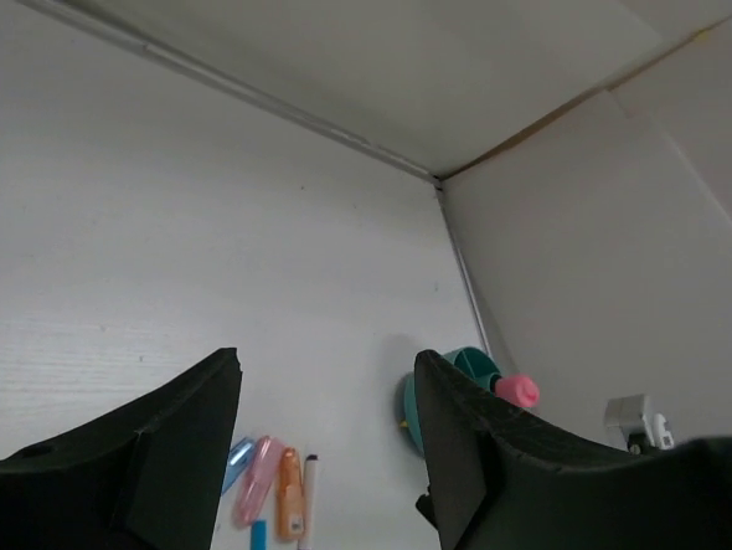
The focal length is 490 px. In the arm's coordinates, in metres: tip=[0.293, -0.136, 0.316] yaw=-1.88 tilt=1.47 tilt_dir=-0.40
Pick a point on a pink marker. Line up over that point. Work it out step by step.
Pink marker: at (259, 477)
Where the gripper would land: (46, 495)
Error right in the image ≈ 0.172 m
Error up in the image ≈ 0.036 m
Image right, in the arm's axes = (cos(yaw), sin(yaw)) = (cos(-1.88), sin(-1.88)) = (-0.304, -0.953)
Image up, in the arm's axes = (-sin(yaw), cos(yaw)) = (0.953, -0.304)
Move = error right × image right + error up × image up = 0.172 × (-0.304, -0.953) + 0.036 × (0.953, -0.304) = (-0.018, -0.175) m
Target = tip + move = (0.293, -0.136) + (-0.018, -0.175) = (0.275, -0.311) m
Distance to move = √((-0.018)² + (-0.175)²) = 0.176 m
Already lined up (within 0.02 m)? 0.176 ≥ 0.02, so no
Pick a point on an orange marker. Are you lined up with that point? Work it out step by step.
Orange marker: at (289, 491)
Where the gripper would land: (46, 495)
Error right in the image ≈ 0.207 m
Error up in the image ≈ 0.027 m
Image right, in the arm's axes = (cos(yaw), sin(yaw)) = (cos(-1.88), sin(-1.88)) = (-0.304, -0.953)
Image up, in the arm's axes = (-sin(yaw), cos(yaw)) = (0.953, -0.304)
Move = error right × image right + error up × image up = 0.207 × (-0.304, -0.953) + 0.027 × (0.953, -0.304) = (-0.037, -0.205) m
Target = tip + move = (0.293, -0.136) + (-0.037, -0.205) = (0.256, -0.341) m
Distance to move = √((-0.037)² + (-0.205)²) = 0.208 m
Lined up (within 0.02 m)? 0.208 ≥ 0.02, so no
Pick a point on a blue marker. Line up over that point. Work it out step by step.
Blue marker: at (259, 527)
Where the gripper would land: (46, 495)
Error right in the image ≈ 0.181 m
Error up in the image ≈ -0.006 m
Image right, in the arm's axes = (cos(yaw), sin(yaw)) = (cos(-1.88), sin(-1.88)) = (-0.304, -0.953)
Image up, in the arm's axes = (-sin(yaw), cos(yaw)) = (0.953, -0.304)
Move = error right × image right + error up × image up = 0.181 × (-0.304, -0.953) + (-0.006) × (0.953, -0.304) = (-0.061, -0.171) m
Target = tip + move = (0.293, -0.136) + (-0.061, -0.171) = (0.232, -0.307) m
Distance to move = √((-0.061)² + (-0.171)²) = 0.182 m
Already lined up (within 0.02 m)? 0.182 ≥ 0.02, so no
